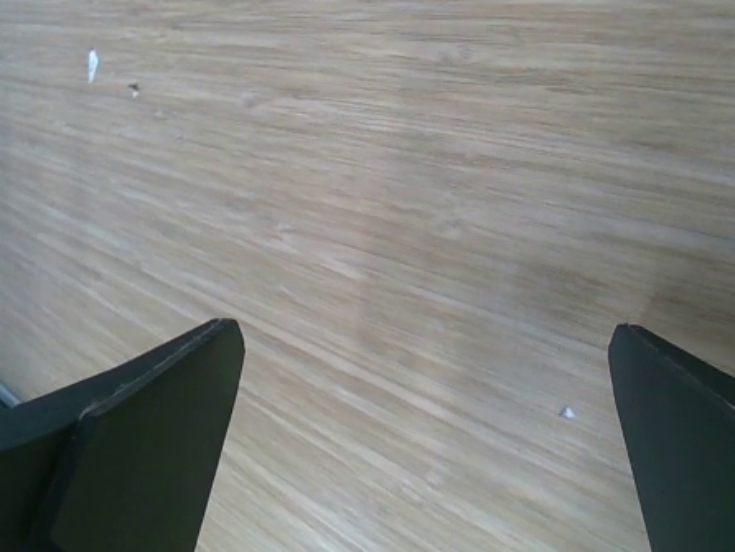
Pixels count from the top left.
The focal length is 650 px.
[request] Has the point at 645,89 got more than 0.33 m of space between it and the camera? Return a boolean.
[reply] false
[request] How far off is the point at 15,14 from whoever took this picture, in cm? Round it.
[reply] approximately 41 cm
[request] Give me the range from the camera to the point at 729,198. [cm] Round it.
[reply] approximately 14 cm
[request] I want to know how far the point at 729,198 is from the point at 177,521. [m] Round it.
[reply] approximately 0.13 m
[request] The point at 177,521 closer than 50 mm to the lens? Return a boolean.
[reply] false
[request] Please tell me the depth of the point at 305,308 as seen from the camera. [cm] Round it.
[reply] approximately 24 cm
